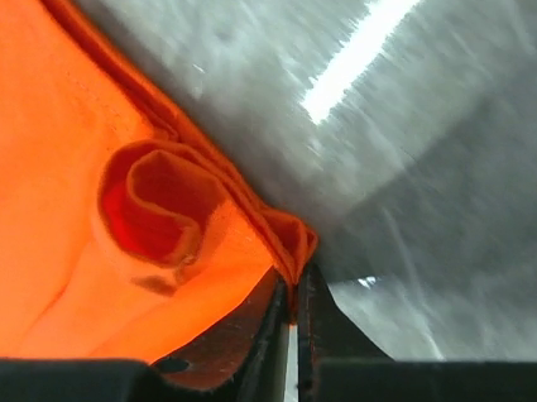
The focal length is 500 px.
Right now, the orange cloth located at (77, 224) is 8.9cm from the gripper tips.
